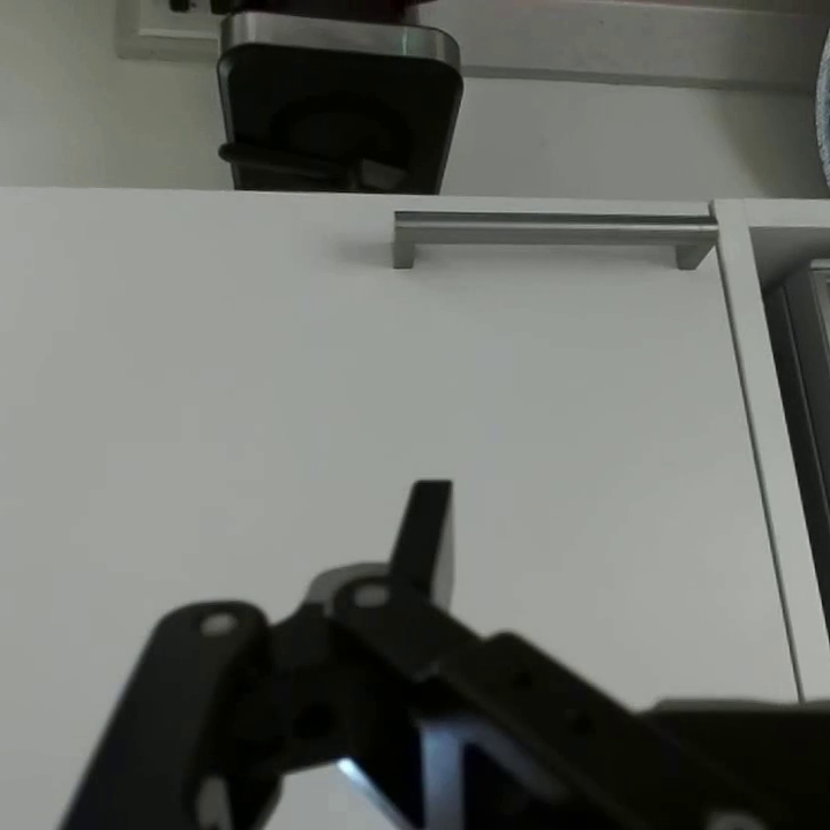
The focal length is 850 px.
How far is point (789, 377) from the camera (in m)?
0.523
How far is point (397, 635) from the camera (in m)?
0.105
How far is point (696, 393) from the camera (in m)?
0.473
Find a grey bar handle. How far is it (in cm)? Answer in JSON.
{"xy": [423, 226], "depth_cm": 44.0}
